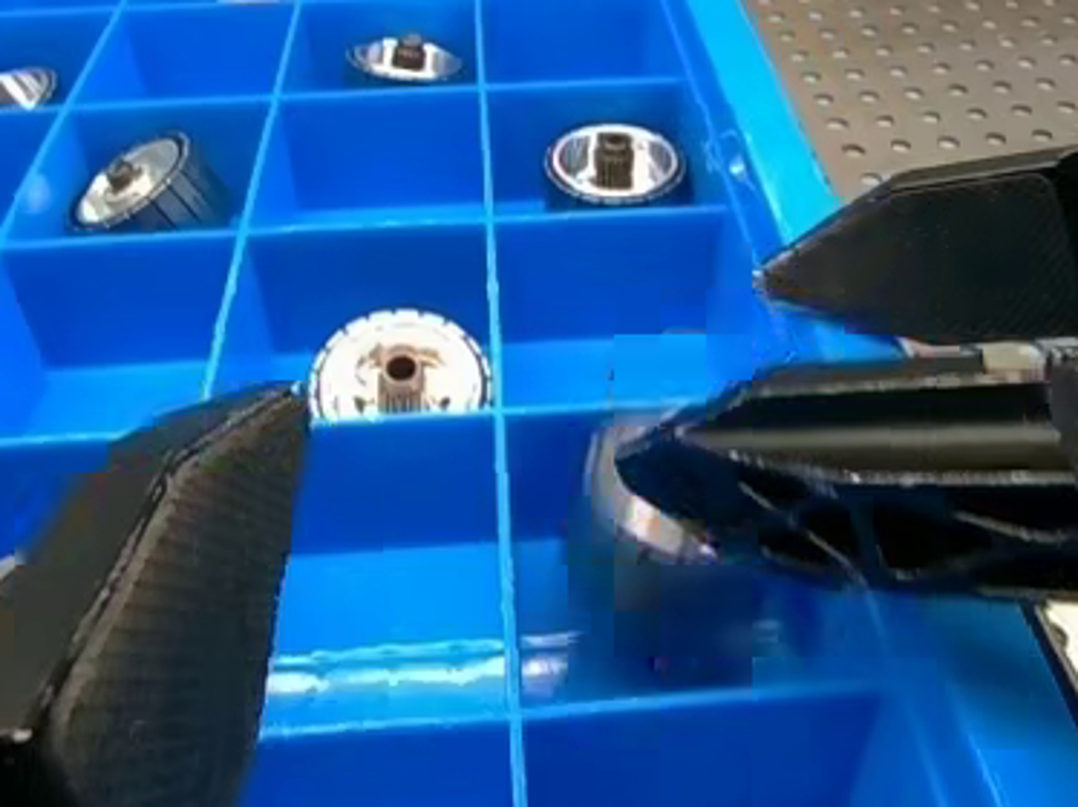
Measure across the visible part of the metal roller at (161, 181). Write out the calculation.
Real size: about 2.9 cm
Edges: (86, 184), (216, 180)
Size in the image = sqrt((216 - 86)^2 + (184 - 180)^2) = 130 px
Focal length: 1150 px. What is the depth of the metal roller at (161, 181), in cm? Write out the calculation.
Depth = focal length * real size / size in the image = 1150 * 2.9 / 130 = 25.7 cm
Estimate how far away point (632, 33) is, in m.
0.319
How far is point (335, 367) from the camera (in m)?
0.213
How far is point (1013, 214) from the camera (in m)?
0.154
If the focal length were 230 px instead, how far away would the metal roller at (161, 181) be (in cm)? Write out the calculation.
Depth = focal length * real size / size in the image = 230 * 2.9 / 130 = 5.1 cm
